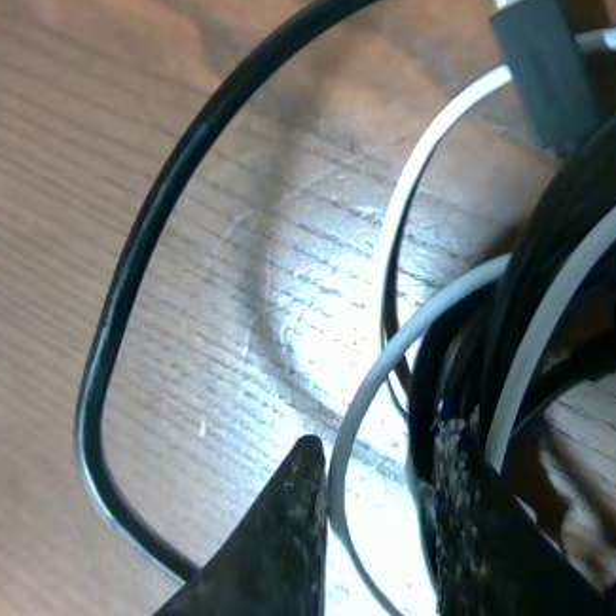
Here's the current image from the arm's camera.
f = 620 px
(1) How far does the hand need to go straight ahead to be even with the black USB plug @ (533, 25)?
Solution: 1 inch from the fingertips.
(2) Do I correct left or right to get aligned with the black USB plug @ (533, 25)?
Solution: I'm going with right.
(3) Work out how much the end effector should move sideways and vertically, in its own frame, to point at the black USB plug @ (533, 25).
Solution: You'd move 2.4 cm to the right and 6.7 cm up.
